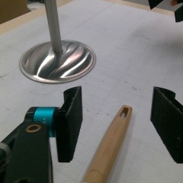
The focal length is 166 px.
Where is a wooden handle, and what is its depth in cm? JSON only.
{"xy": [107, 146], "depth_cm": 18.5}
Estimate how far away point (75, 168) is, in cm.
18.2
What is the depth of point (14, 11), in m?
1.604
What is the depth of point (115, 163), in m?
0.189
